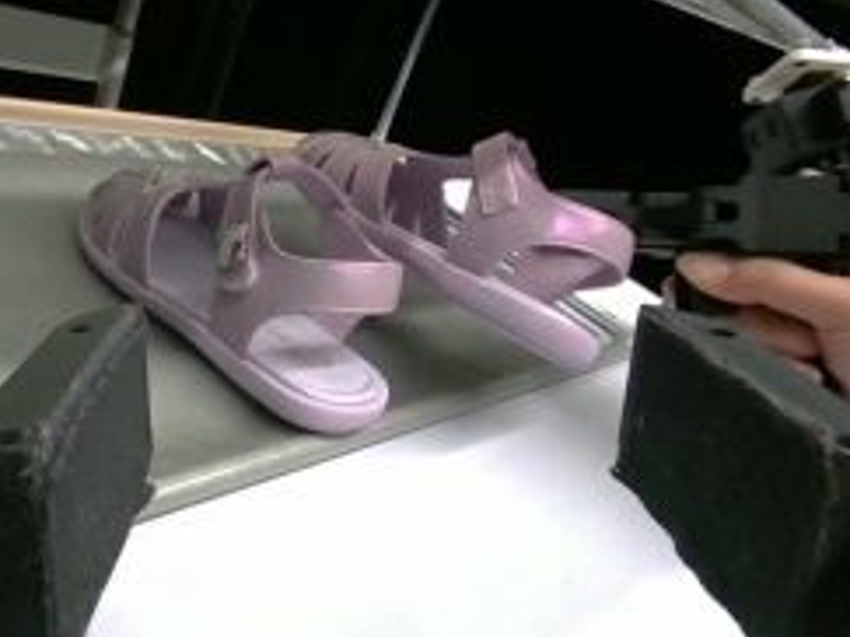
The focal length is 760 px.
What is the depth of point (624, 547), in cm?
29.1
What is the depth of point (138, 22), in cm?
198.0
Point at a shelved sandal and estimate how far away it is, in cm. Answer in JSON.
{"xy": [267, 306], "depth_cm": 26.1}
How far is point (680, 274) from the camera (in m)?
0.32
